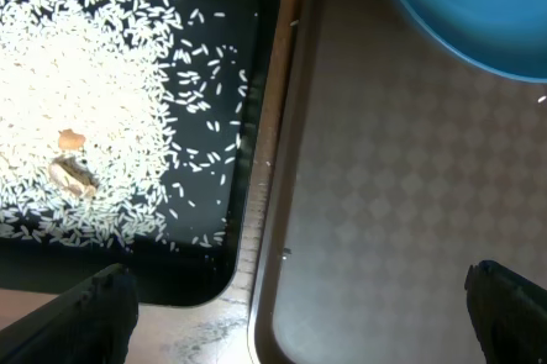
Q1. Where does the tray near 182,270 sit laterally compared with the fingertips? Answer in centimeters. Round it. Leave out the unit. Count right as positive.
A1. -7

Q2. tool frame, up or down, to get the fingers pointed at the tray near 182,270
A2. down

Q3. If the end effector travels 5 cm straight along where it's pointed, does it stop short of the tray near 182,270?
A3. Yes.

